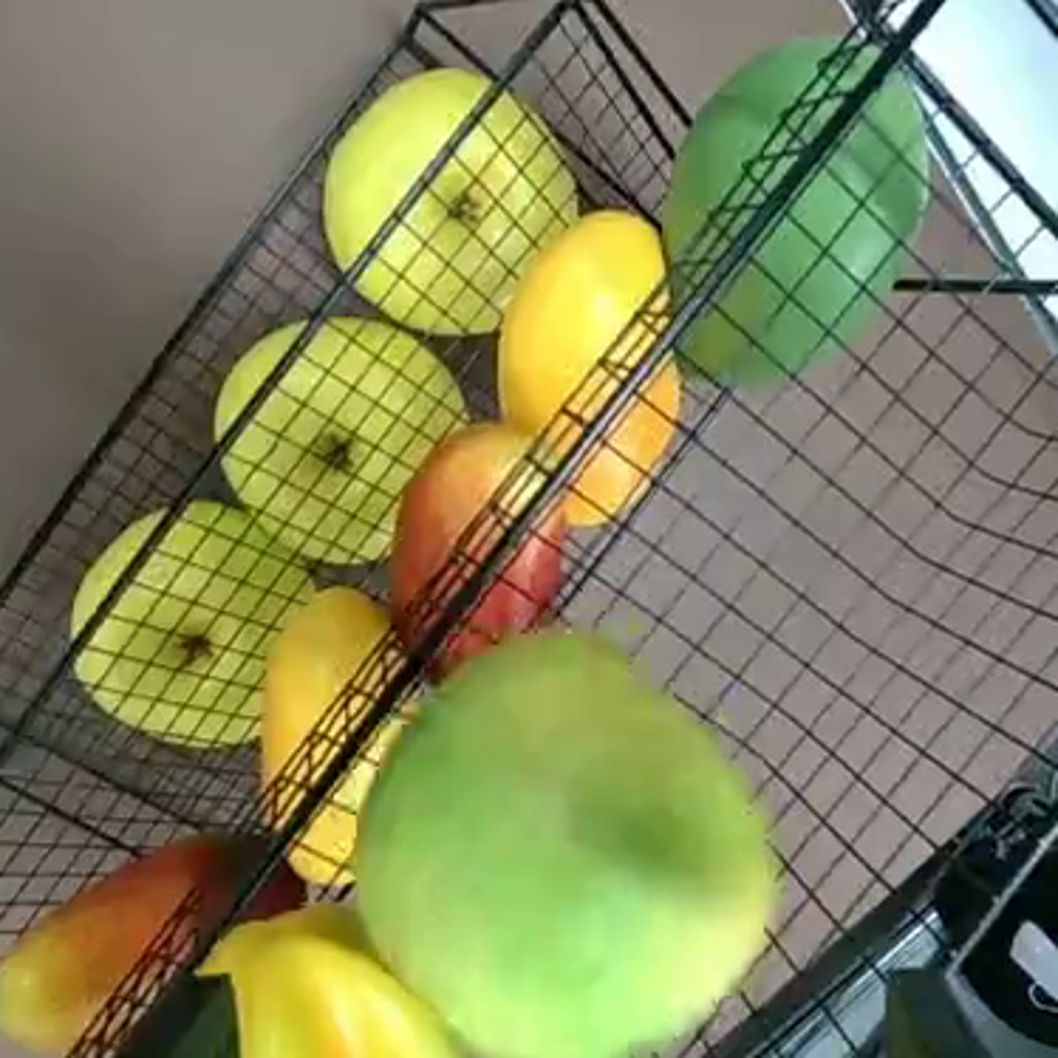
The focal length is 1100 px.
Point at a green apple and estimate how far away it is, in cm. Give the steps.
Location: (448, 264)
Edges: (371, 300), (514, 99)
Apparent size = sqrt((514 - 371)^2 + (300 - 99)^2) = 247 px
Actual size ≈ 10.1 cm
Distance = focal length * actual size / apparent size = 1100 * 10.1 / 247 = 45.0 cm
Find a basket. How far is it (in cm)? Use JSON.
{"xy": [895, 561], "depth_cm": 65.6}
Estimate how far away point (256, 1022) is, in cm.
19.7
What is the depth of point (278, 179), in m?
0.52
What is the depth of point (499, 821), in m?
0.21
